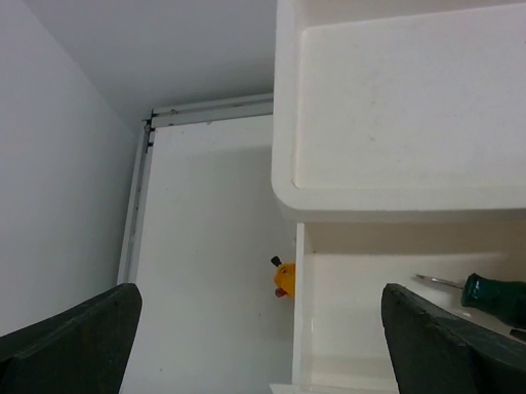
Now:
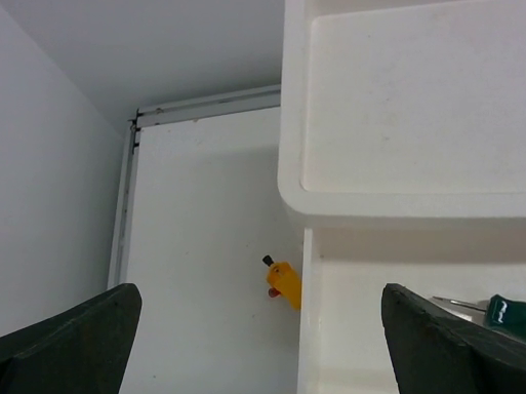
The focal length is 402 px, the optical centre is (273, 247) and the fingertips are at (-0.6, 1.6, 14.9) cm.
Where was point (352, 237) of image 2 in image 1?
[344, 232]
